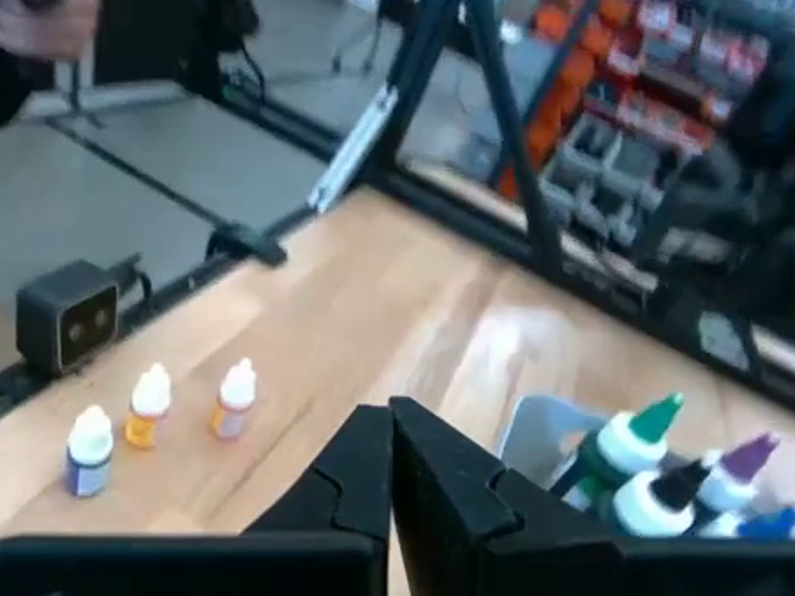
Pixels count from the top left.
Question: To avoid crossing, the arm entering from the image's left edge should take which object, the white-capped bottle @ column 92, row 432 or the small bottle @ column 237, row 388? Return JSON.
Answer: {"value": "the white-capped bottle"}

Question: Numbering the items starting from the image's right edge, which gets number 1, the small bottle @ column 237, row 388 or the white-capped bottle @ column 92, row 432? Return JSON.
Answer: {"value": "the small bottle"}

